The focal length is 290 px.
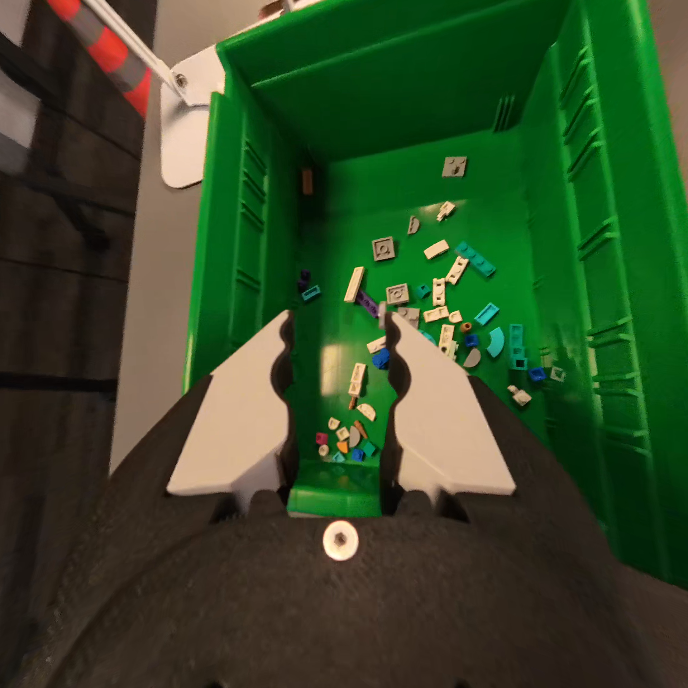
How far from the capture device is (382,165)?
249 millimetres

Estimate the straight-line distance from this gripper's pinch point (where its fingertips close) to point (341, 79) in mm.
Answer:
171

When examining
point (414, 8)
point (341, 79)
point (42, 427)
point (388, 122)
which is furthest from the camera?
point (42, 427)

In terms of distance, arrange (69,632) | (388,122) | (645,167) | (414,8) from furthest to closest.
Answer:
(388,122)
(414,8)
(645,167)
(69,632)

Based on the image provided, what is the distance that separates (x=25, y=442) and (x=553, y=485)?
7.157ft

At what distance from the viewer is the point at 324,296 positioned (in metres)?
0.246

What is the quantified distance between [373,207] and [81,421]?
5.763 feet

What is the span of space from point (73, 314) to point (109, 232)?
453 millimetres

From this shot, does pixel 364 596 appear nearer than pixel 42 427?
Yes

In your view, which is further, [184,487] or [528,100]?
[528,100]

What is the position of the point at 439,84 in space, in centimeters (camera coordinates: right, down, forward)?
(6.5, -17.7, 19.7)

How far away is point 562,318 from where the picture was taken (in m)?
0.169

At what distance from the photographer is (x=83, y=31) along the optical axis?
2.715 ft

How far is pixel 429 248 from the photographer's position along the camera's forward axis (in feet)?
0.727

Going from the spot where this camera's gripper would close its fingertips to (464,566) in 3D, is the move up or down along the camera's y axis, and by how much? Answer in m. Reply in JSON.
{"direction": "down", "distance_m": 0.051}

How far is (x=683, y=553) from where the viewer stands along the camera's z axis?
0.100 metres

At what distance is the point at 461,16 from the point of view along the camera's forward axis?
163mm

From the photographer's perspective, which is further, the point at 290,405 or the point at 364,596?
the point at 290,405

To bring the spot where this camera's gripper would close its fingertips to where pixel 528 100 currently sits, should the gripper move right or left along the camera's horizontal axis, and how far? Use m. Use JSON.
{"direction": "right", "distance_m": 0.130}

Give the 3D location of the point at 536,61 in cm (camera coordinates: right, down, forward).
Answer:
(12.1, -17.8, 18.2)

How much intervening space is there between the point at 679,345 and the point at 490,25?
0.198m

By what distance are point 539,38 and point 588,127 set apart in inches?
3.04

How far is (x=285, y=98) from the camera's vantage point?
0.211 meters

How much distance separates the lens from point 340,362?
0.234 metres

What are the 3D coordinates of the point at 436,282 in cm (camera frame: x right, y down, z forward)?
(6.9, -4.6, 21.6)

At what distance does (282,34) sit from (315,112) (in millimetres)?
49

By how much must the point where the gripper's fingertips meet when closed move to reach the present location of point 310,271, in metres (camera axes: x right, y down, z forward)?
(-0.030, -0.048, 0.101)
